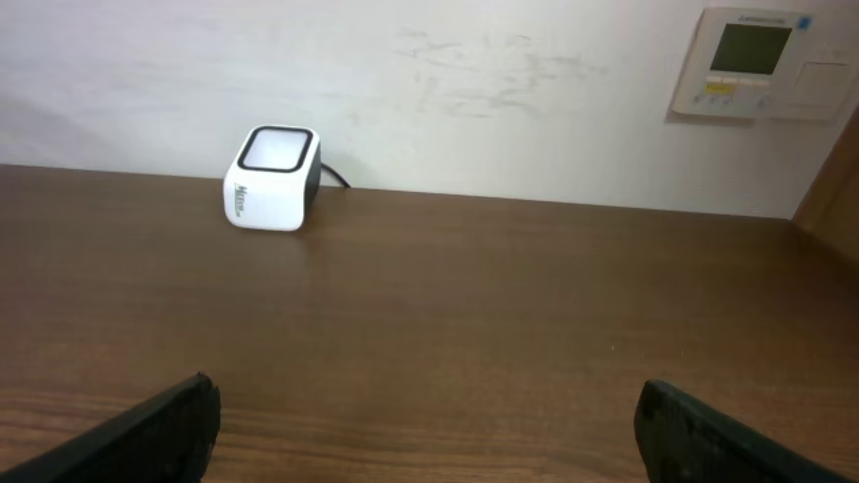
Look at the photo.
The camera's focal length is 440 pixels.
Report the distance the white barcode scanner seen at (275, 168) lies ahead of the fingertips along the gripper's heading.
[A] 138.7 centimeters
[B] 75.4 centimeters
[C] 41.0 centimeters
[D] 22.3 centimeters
[C] 41.0 centimeters
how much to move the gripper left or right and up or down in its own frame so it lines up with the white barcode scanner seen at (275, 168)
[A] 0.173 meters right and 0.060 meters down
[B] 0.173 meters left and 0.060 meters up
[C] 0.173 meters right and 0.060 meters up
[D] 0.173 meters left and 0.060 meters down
[D] 0.173 meters left and 0.060 meters down
